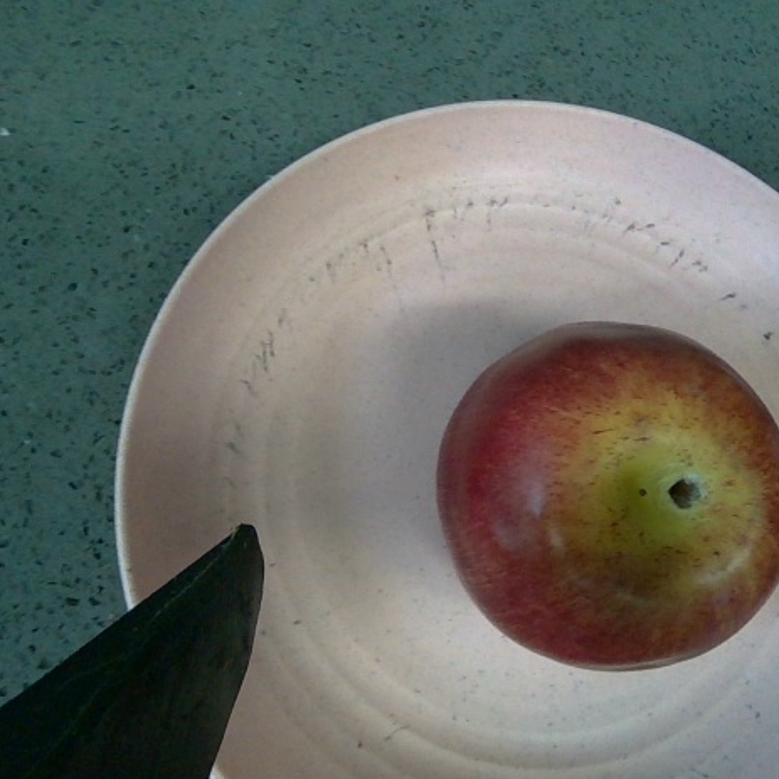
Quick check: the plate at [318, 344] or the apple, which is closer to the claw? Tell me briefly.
closer: the apple

